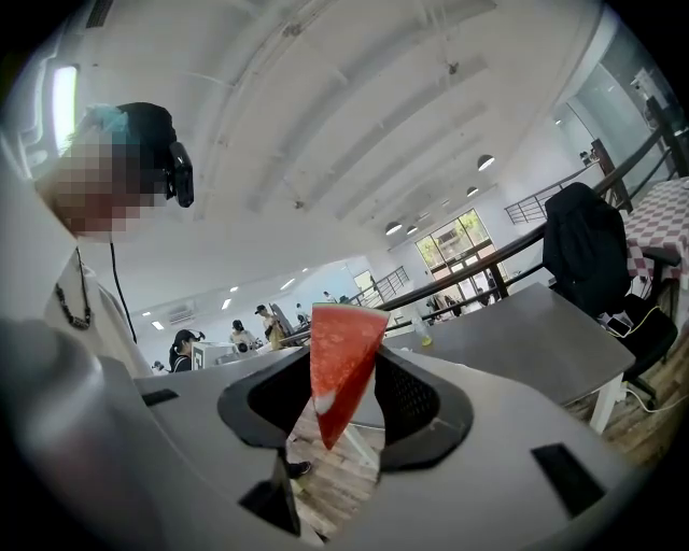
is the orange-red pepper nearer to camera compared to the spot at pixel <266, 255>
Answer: This photo doesn't show any orange-red pepper.
Find the watermelon slice. Give the pixel, then the depth in metres.
Answer: <342, 366>, 0.08 meters
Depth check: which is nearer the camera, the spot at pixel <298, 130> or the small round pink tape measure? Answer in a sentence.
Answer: I don't see a small round pink tape measure.
